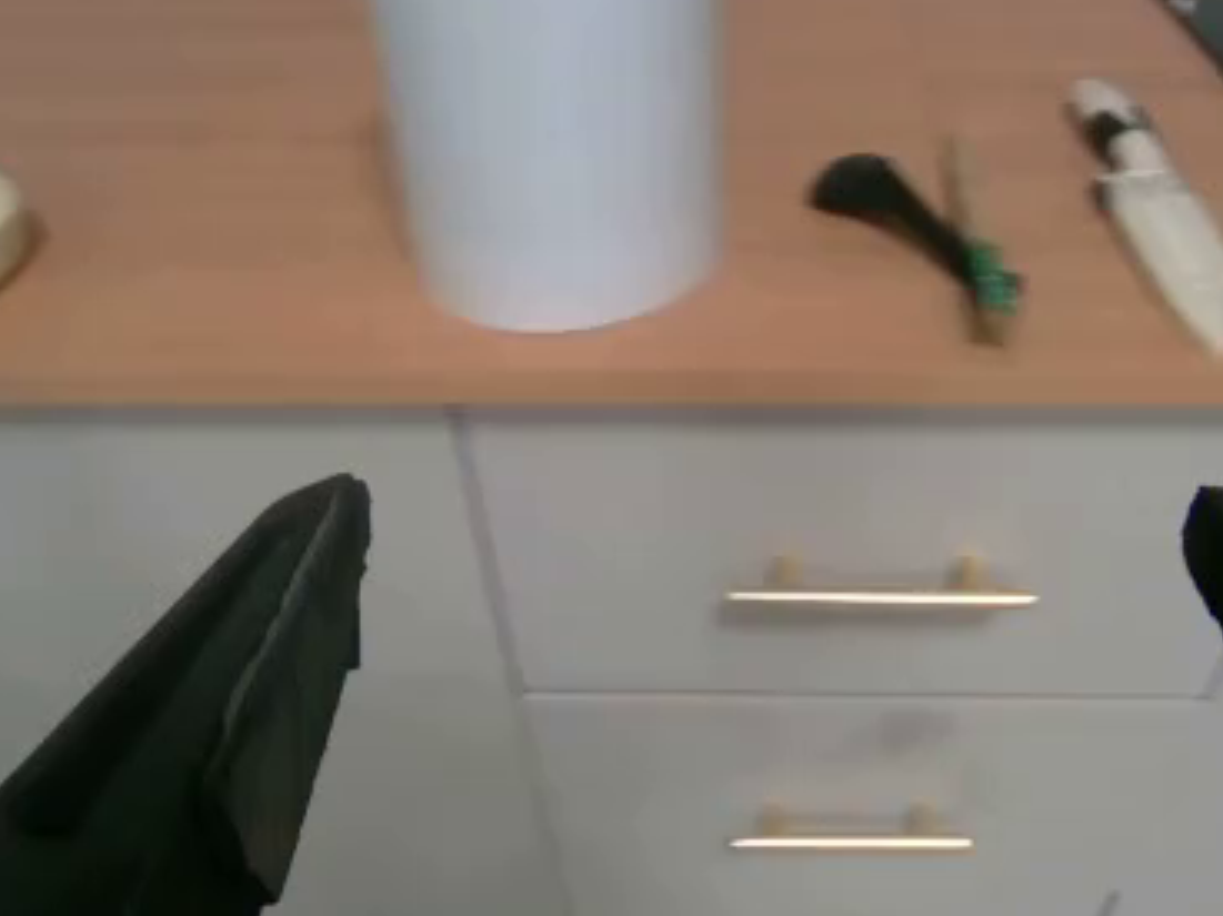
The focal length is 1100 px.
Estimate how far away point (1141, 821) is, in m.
0.630
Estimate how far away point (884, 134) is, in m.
0.546
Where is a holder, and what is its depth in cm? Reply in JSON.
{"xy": [544, 111], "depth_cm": 36.0}
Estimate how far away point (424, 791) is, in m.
0.630
